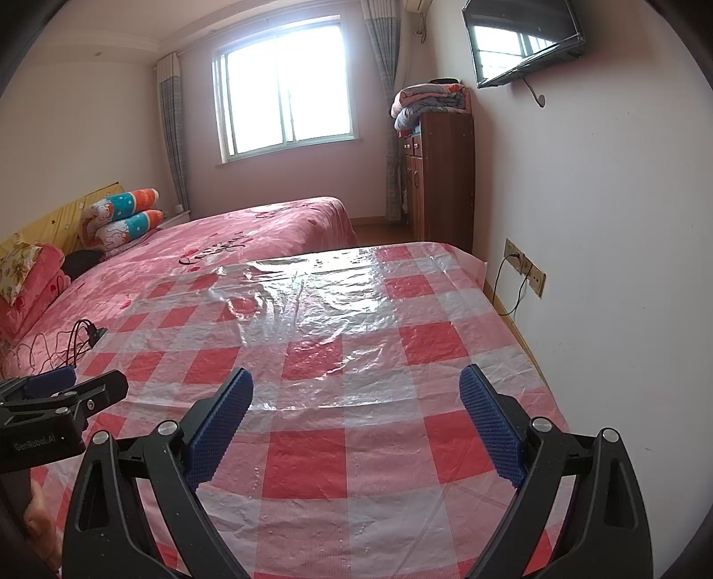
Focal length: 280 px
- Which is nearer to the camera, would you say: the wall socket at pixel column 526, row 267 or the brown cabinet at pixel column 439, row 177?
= wall socket
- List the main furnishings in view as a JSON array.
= ["bed", "cabinet", "television", "curtains", "folded bedding", "pillows"]
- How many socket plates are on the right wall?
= Two socket plates.
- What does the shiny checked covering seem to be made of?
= It seems to be made of thin plastic.
